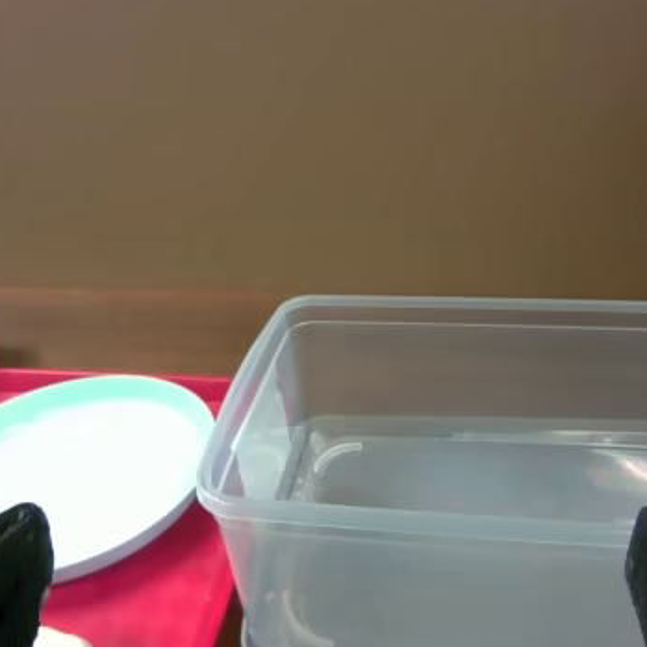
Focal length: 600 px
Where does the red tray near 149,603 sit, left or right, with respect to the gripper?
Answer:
Left
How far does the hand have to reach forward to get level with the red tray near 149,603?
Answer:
139 mm
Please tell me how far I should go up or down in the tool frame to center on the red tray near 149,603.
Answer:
Down 185 mm
